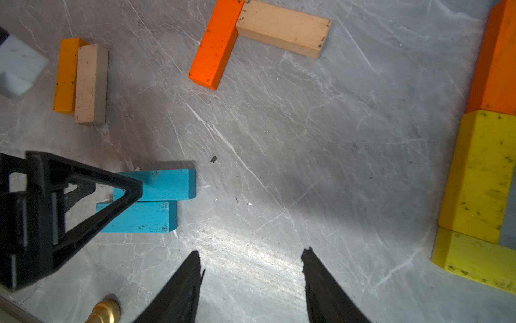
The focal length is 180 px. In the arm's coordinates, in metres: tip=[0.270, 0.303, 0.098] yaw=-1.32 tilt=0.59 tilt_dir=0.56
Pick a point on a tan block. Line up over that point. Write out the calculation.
Tan block: pixel (90, 83)
Going straight down, the gripper lands at: (270, 222)
Gap right in the picture ≈ -0.211 m
Gap up in the picture ≈ 0.141 m
Picture right, in the arm's axes = (cos(yaw), sin(yaw)) = (cos(-1.32), sin(-1.32)) = (0.248, -0.969)
Picture up, in the arm's axes = (-sin(yaw), cos(yaw)) = (0.969, 0.248)
Move = gap right × picture right + gap up × picture up = -0.211 × (0.248, -0.969) + 0.141 × (0.969, 0.248) = (0.084, 0.239) m
New position = tip + move = (0.270, 0.303) + (0.084, 0.239) = (0.354, 0.542) m
Distance to move = √(0.084² + 0.239²) = 0.253 m
Lined up to begin with (within 0.02 m)? 0.253 ≥ 0.02, so no
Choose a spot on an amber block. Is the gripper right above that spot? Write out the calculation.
Amber block: pixel (66, 75)
Going straight down, the gripper lands at: (270, 222)
Gap right in the picture ≈ -0.248 m
Gap up in the picture ≈ 0.154 m
Picture right, in the arm's axes = (cos(yaw), sin(yaw)) = (cos(-1.32), sin(-1.32)) = (0.248, -0.969)
Picture up, in the arm's axes = (-sin(yaw), cos(yaw)) = (0.969, 0.248)
Move = gap right × picture right + gap up × picture up = -0.248 × (0.248, -0.969) + 0.154 × (0.969, 0.248) = (0.088, 0.279) m
New position = tip + move = (0.270, 0.303) + (0.088, 0.279) = (0.358, 0.582) m
Distance to move = √(0.088² + 0.279²) = 0.293 m
Lined up (within 0.02 m)? 0.293 ≥ 0.02, so no
